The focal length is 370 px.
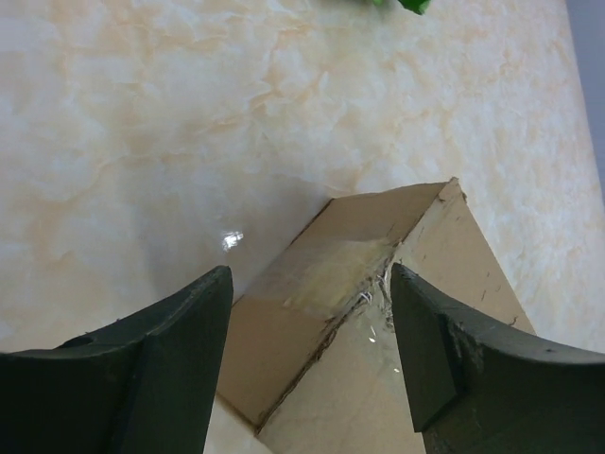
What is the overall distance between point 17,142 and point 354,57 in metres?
0.249

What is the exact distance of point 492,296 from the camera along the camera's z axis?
0.230 metres

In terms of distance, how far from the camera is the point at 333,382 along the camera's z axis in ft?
0.531

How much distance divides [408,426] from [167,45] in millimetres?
260

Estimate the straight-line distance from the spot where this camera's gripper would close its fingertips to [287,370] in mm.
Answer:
44

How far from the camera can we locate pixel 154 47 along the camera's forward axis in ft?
0.728

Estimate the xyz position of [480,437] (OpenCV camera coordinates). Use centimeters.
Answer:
(3.4, 4.2, 7.2)

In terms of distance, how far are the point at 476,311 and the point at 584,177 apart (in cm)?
62.4

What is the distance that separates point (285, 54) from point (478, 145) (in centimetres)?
25.2

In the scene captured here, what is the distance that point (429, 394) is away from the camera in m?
0.098

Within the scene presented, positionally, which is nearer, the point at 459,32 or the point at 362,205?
the point at 362,205

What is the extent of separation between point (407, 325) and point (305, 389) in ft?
0.192

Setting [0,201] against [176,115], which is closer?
[0,201]

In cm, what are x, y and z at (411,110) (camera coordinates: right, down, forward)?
(10.0, -11.2, 35.1)

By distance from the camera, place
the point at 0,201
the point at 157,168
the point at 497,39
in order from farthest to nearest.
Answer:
the point at 497,39, the point at 157,168, the point at 0,201

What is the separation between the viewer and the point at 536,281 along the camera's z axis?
0.469 metres

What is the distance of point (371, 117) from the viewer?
12.65 inches

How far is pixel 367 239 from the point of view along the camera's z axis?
20.4 cm

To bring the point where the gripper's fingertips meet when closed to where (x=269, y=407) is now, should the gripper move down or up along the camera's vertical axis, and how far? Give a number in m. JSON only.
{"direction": "down", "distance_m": 0.053}

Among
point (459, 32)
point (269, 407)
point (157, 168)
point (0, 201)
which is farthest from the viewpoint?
point (459, 32)

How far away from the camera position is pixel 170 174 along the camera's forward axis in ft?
0.734

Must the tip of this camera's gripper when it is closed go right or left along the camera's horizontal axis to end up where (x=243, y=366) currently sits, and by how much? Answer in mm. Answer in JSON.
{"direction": "left", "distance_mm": 32}

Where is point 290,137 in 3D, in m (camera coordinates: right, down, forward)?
(-0.012, -0.066, 0.273)

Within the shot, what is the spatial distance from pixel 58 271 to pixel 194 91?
0.132 m

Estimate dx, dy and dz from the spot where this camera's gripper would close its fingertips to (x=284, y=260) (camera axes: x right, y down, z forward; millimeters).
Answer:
(-17, 3, 101)

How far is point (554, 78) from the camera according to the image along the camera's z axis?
1.751 feet

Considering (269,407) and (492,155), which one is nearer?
(269,407)
